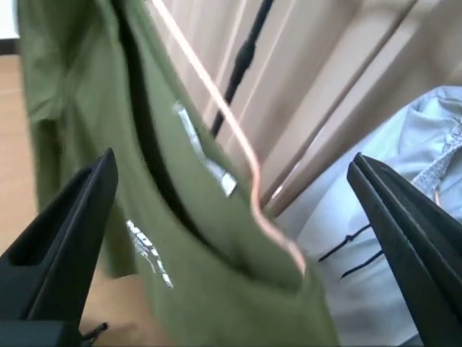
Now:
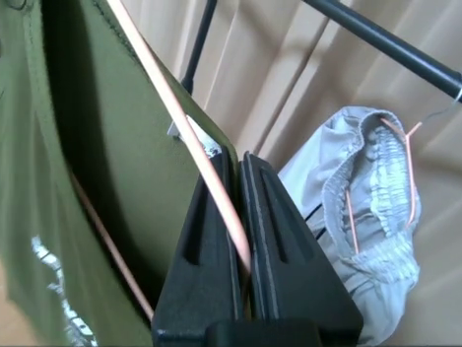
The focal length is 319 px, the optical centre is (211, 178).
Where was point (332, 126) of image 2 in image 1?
[420, 109]
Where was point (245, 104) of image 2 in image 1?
[310, 74]
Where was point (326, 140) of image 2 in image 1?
[411, 126]
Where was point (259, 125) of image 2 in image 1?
[325, 100]
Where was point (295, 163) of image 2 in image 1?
[365, 147]
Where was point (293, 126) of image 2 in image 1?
[367, 104]
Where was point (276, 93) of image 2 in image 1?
[352, 63]
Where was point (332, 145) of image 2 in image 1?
[420, 133]
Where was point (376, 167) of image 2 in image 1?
out of view
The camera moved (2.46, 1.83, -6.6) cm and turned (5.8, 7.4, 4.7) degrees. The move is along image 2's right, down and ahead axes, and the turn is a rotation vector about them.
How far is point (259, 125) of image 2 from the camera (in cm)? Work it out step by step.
Match in image 1: (325, 100)
Lens distortion: small
With the camera's turn undone = (325, 100) rotated by (-5.8, -7.4, -4.7) degrees = (274, 129)
Shift in x = 274 - 259 = 15 px
Pixels from centre = 274 - 211 = 63 px
Depth = (focal length * move right - pixels from centre * move ahead) / shift = (319 * 2.46 - 63 * (-6.6)) / 15 = (784.74 - (-415.8)) / 15 = 1200.54 / 15 = 80.0 cm
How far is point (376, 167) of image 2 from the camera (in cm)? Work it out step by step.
Match in image 1: out of view, so can't triangulate
Estimated depth ≈ 47.0 cm
